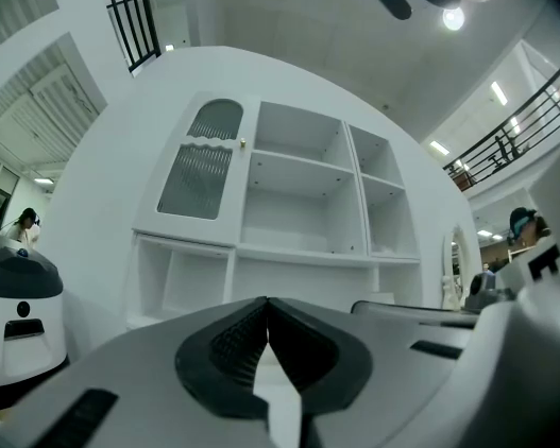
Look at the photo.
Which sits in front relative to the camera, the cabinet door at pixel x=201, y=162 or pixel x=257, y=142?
The cabinet door at pixel x=201, y=162
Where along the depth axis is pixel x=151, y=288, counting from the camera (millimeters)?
413 mm
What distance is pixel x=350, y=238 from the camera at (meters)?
0.559 m
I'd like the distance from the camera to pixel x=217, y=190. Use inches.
16.6 in
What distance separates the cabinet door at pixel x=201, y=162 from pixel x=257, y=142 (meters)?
0.458 m
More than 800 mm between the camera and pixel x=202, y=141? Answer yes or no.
No
